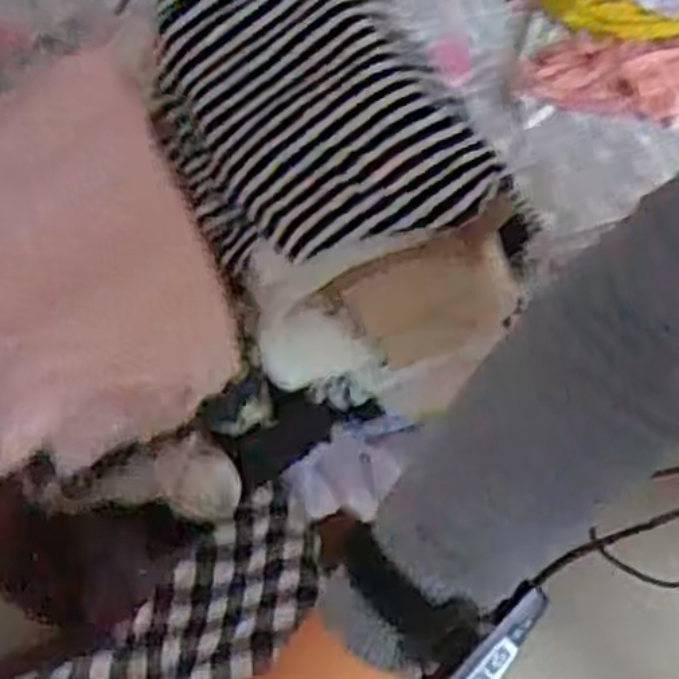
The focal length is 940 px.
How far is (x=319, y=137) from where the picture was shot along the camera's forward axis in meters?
0.689

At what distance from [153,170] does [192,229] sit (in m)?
0.065

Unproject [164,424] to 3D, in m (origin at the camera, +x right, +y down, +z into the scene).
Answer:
(-0.125, 0.061, 0.684)

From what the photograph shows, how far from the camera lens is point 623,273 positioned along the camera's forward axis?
0.350 metres

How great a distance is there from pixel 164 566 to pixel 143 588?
2.4 centimetres

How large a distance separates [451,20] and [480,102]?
0.500 feet

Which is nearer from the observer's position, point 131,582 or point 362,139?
point 362,139

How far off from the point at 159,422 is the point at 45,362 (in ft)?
0.291

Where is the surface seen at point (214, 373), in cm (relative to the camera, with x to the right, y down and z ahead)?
(-8.7, 2.3, 66.3)

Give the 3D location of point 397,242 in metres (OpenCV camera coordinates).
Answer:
(0.041, -0.069, 0.667)

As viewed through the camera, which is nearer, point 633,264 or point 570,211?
point 633,264

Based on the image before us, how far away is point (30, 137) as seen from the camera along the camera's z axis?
75.3cm

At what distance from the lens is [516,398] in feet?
1.227

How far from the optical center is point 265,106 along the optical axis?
28.46 inches

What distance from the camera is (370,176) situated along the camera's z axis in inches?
26.36

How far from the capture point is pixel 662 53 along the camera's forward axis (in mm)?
1025

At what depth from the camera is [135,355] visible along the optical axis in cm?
66.4

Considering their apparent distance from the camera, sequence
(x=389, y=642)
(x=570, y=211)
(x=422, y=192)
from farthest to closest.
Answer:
(x=570, y=211), (x=422, y=192), (x=389, y=642)

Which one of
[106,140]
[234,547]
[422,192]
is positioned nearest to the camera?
[234,547]

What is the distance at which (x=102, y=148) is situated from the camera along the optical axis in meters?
0.760

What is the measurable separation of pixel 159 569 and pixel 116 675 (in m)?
0.261

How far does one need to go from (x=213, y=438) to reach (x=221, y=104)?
26.0cm

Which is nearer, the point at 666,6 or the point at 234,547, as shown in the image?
the point at 234,547
